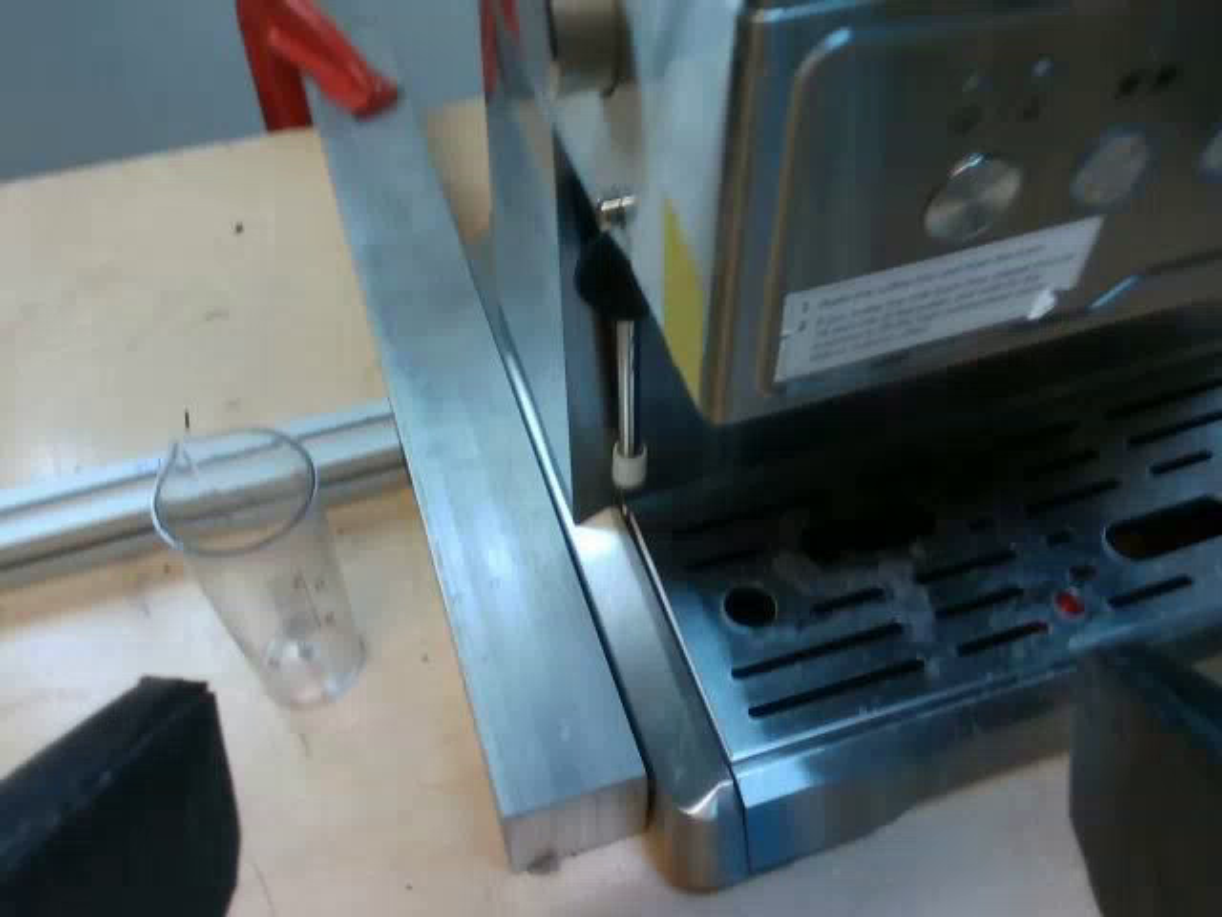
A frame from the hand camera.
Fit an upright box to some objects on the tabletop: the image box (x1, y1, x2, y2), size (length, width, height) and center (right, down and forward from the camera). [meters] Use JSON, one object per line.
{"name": "clear plastic beaker", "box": [151, 430, 365, 707], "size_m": [0.051, 0.050, 0.115], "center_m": [-0.123, 0.046, 0.429]}

